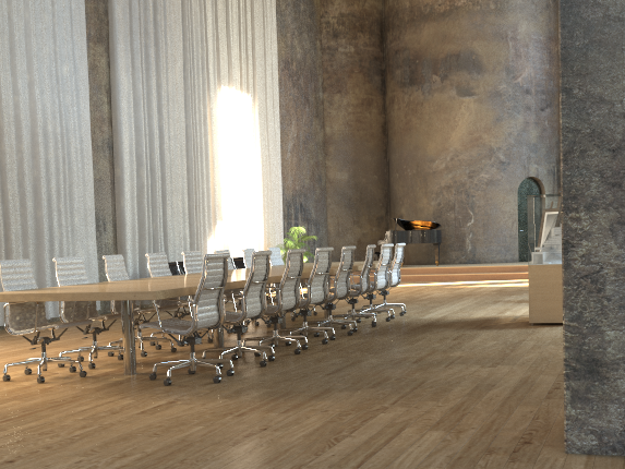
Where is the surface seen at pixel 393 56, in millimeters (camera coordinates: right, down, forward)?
(2276, -5012, 27677)

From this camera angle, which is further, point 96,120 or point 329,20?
point 329,20

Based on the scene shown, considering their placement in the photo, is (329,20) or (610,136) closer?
(610,136)

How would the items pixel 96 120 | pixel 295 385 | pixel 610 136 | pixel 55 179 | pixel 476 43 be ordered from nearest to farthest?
pixel 610 136 < pixel 295 385 < pixel 55 179 < pixel 96 120 < pixel 476 43

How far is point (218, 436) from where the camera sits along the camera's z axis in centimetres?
537

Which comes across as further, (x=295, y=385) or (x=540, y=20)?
(x=540, y=20)

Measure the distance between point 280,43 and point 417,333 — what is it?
14885mm

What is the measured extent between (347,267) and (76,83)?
638 cm

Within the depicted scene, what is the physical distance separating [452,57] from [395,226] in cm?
497

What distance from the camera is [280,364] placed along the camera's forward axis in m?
8.50

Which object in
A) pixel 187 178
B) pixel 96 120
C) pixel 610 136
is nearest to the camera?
pixel 610 136

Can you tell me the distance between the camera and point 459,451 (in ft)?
15.8

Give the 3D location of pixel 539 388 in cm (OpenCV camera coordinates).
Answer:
(160, 109, 671)

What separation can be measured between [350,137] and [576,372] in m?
23.3

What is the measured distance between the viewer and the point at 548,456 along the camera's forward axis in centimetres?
464

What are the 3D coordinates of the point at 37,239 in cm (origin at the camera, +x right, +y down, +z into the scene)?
(-403, 8, 1403)

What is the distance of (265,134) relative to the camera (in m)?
22.8

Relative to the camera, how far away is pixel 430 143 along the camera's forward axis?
26.5 metres

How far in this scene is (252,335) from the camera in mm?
11344

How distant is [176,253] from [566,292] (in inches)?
551

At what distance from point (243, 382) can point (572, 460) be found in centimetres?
345

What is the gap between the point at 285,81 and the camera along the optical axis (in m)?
24.7

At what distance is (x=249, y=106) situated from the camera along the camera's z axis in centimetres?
2191
